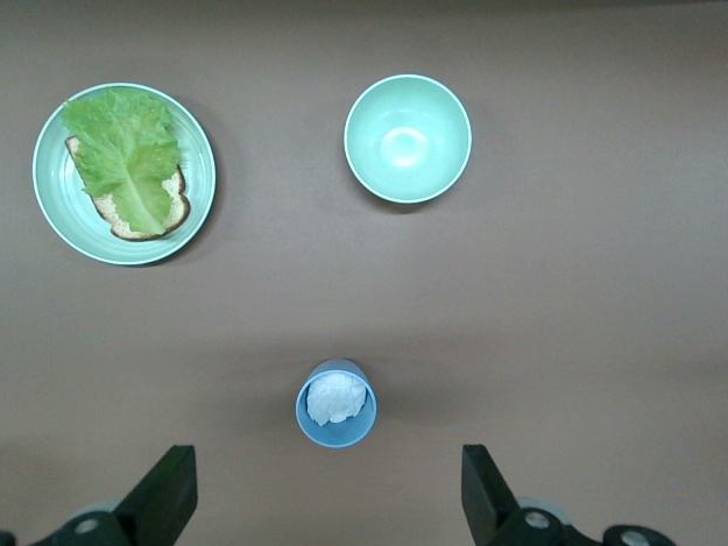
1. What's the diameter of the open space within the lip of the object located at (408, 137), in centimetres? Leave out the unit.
13
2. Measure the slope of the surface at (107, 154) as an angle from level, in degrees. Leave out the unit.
9
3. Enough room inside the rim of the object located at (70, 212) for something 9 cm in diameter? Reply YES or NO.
YES
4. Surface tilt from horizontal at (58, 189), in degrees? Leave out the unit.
20
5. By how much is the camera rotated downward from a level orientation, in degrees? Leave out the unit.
87
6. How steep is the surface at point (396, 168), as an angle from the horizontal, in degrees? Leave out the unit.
8
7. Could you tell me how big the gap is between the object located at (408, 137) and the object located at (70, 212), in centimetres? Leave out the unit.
15
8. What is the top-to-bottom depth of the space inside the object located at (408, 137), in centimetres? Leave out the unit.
4
